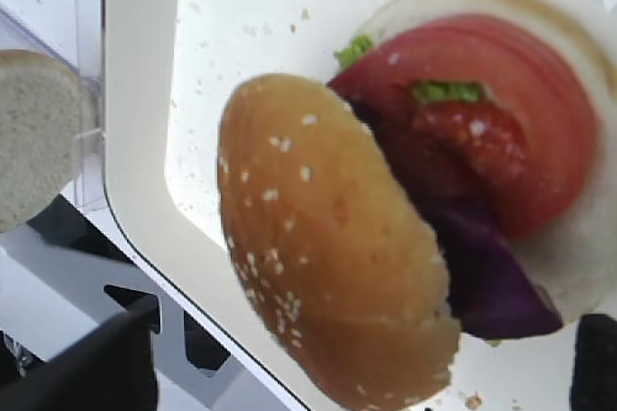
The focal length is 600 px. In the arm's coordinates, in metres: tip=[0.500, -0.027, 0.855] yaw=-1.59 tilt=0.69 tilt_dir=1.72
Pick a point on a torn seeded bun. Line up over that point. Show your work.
Torn seeded bun: at (338, 262)
Spot straight below the gripper: (373, 352)
Offset right in the image: about -0.008 m
Offset up in the image: about 0.018 m
Image right, in the arm's axes = (cos(yaw), sin(yaw)) = (cos(-1.59), sin(-1.59)) = (-0.019, -1.000)
Image up, in the arm's axes = (-sin(yaw), cos(yaw)) = (1.000, -0.019)
Move = offset right * image right + offset up * image up = -0.008 * (-0.019, -1.000) + 0.018 * (1.000, -0.019) = (0.018, 0.008) m
New position = tip + move = (0.500, -0.027) + (0.018, 0.008) = (0.518, -0.019) m
Length of the move = sqrt(0.018^2 + 0.008^2) = 0.01970 m
Lined up before the move (within 0.02 m)? 0.01970 < 0.02, so yes
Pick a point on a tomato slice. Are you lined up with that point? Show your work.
Tomato slice: at (525, 141)
Spot straight below the gripper: (373, 352)
Offset right in the image: about 0.006 m
Offset up in the image: about 0.032 m
Image right, in the arm's axes = (cos(yaw), sin(yaw)) = (cos(-1.59), sin(-1.59)) = (-0.019, -1.000)
Image up, in the arm's axes = (-sin(yaw), cos(yaw)) = (1.000, -0.019)
Move = offset right * image right + offset up * image up = 0.006 * (-0.019, -1.000) + 0.032 * (1.000, -0.019) = (0.032, -0.007) m
New position = tip + move = (0.500, -0.027) + (0.032, -0.007) = (0.532, -0.034) m
Length of the move = sqrt(0.032^2 + (-0.007)^2) = 0.033 m
Lined up (within 0.02 m)? 0.033 >= 0.02, so no
